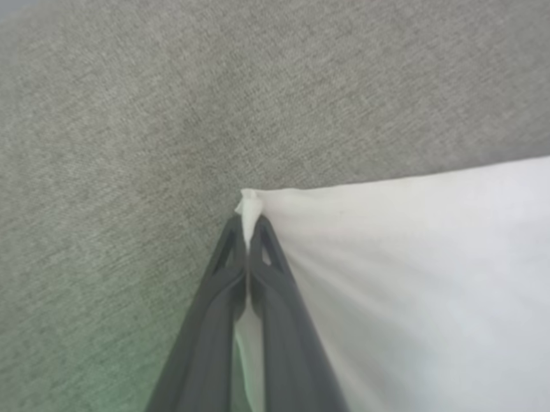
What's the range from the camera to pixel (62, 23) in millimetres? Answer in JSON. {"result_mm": 93}
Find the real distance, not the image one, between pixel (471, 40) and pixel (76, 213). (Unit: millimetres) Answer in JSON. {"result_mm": 126}
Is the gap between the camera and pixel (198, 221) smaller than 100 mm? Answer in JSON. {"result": true}
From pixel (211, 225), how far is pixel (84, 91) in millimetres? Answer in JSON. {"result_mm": 56}
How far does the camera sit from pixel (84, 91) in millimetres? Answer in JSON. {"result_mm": 90}
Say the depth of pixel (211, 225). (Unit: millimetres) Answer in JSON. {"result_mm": 87}
